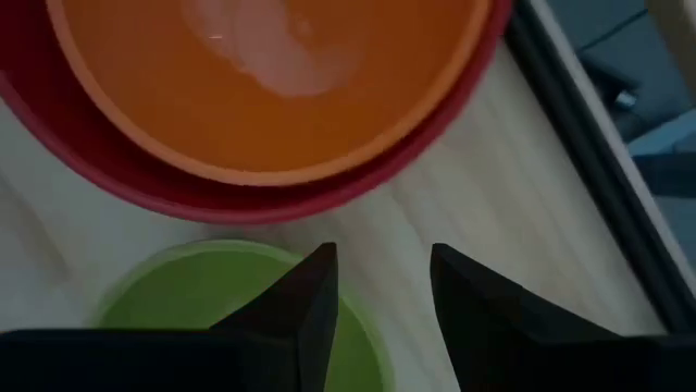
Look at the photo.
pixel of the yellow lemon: yellow lemon not visible
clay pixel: not visible
